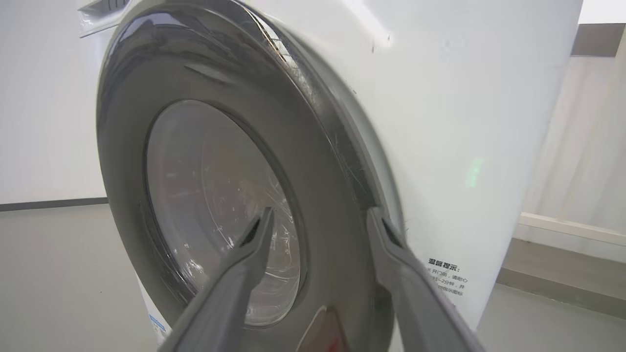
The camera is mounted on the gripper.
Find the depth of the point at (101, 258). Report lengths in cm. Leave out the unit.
92.7

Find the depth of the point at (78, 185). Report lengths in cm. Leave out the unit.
123.3

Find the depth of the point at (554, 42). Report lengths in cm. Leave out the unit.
11.9

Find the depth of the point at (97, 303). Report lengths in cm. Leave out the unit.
72.3

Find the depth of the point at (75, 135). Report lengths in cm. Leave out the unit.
113.8

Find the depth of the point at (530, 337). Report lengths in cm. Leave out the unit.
65.6

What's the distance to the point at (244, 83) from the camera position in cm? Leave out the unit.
15.7

